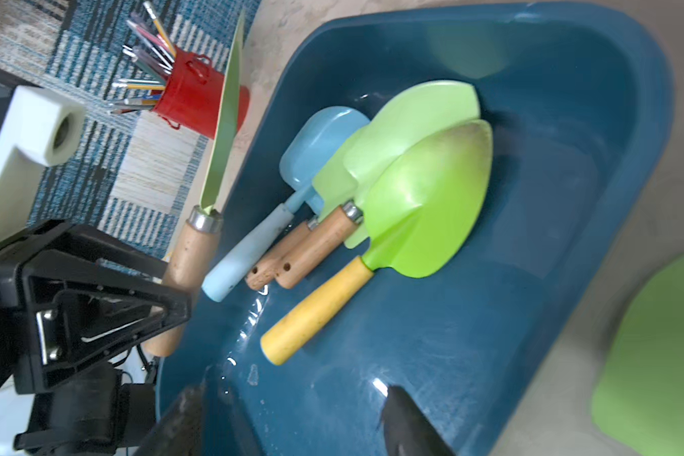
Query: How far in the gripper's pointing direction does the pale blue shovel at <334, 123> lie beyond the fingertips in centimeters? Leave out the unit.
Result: 23.5
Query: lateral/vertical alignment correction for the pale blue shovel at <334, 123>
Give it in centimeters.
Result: right: 3.3 and up: 2.0
